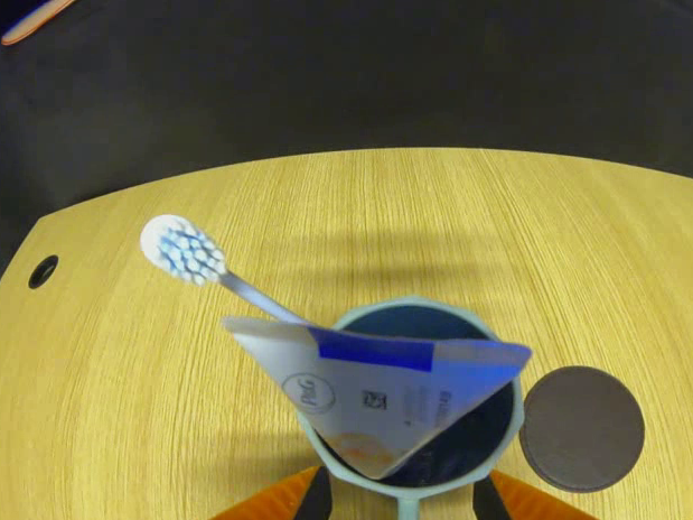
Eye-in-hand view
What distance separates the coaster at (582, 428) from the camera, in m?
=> ~0.175 m
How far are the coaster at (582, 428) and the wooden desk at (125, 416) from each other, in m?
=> ~0.348 m
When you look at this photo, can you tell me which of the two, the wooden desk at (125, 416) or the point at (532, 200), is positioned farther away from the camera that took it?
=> The point at (532, 200)
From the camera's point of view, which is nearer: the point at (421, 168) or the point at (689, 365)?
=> The point at (689, 365)
